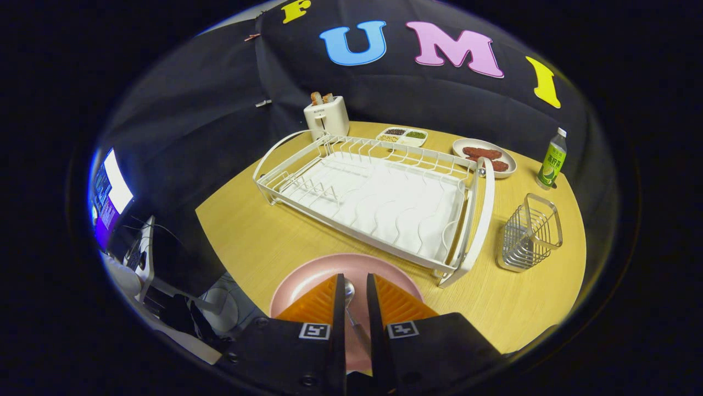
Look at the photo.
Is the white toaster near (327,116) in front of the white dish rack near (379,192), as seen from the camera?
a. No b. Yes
a. No
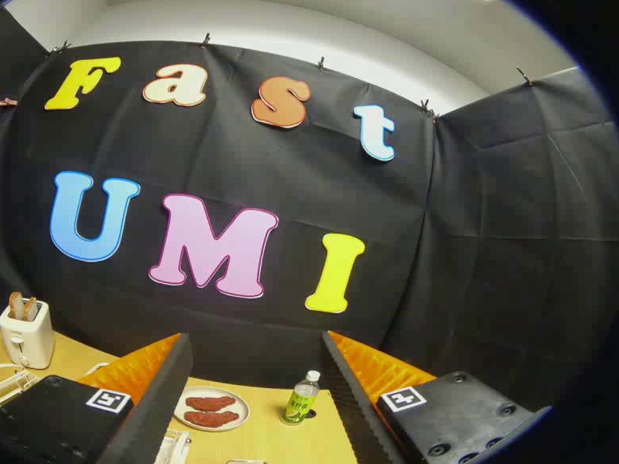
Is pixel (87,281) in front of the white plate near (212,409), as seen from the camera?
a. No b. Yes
a. No
